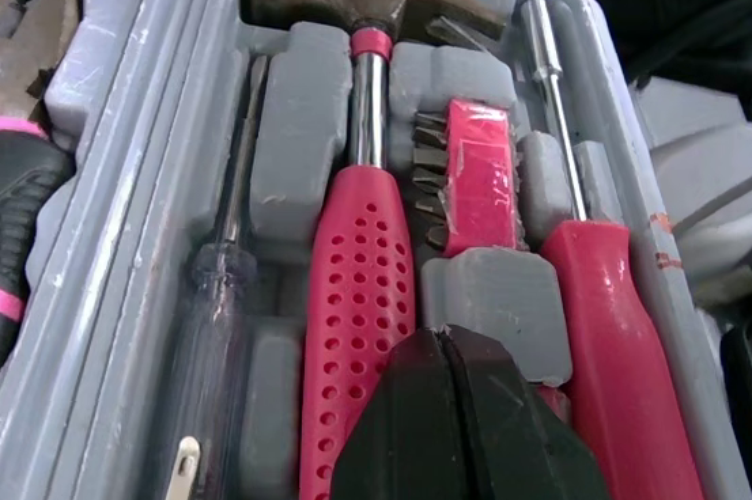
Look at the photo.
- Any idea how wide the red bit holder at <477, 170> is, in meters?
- Roughly 0.016m.
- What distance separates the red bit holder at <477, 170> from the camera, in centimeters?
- It's about 12.7cm away.
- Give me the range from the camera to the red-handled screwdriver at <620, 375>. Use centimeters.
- 10.9cm.
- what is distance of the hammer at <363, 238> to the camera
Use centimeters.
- Looks like 10.9cm.
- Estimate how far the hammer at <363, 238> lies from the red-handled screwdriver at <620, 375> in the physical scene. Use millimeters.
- Straight line: 59mm.
